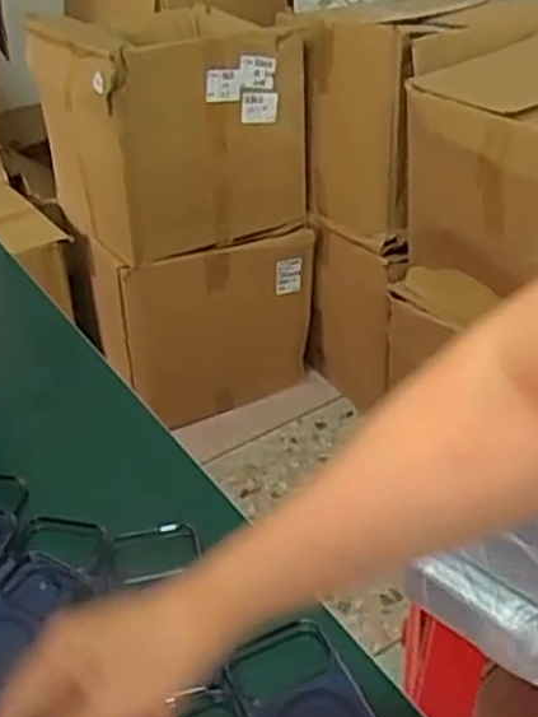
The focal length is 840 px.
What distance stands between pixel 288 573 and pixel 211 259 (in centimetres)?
145.8

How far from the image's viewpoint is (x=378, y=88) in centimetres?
169.8

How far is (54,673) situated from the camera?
0.425 metres

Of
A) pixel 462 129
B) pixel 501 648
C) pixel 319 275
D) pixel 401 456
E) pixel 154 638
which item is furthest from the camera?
pixel 319 275

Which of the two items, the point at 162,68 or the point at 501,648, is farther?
the point at 162,68

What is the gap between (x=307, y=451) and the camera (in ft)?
6.309

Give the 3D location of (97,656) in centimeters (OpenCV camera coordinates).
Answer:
(-8.6, 14.9, 42.6)

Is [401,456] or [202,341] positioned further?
[202,341]

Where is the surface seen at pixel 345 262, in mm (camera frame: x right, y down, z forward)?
(177, -221, 1943)

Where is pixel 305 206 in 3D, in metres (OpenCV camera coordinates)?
(0.083, -0.339, 1.878)

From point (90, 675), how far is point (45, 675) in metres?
0.023

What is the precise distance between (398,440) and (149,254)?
1451 mm

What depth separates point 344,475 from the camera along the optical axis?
0.391 meters

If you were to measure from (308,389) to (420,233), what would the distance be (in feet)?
2.177

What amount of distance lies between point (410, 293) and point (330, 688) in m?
1.184

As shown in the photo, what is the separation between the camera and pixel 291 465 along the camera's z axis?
1882 mm

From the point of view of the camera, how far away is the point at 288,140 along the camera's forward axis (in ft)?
6.018

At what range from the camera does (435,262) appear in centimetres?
156.1

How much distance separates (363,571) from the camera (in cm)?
41.0

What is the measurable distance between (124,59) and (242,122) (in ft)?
1.066

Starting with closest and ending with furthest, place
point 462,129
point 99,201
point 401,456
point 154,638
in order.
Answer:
point 401,456
point 154,638
point 462,129
point 99,201

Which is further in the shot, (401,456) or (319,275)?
(319,275)

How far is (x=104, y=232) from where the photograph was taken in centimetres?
178.2
